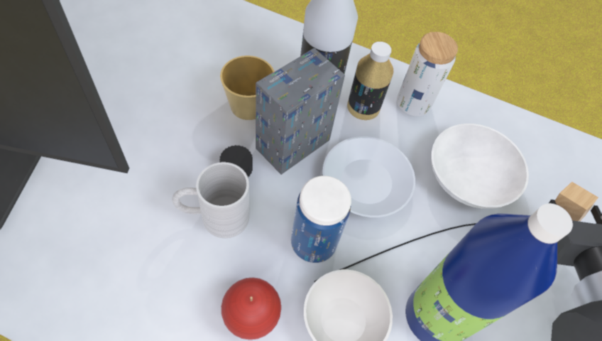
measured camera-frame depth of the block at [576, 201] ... 66.0 cm
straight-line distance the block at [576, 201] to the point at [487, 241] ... 28.0 cm
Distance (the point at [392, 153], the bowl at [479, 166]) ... 14.9 cm
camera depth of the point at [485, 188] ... 78.7 cm
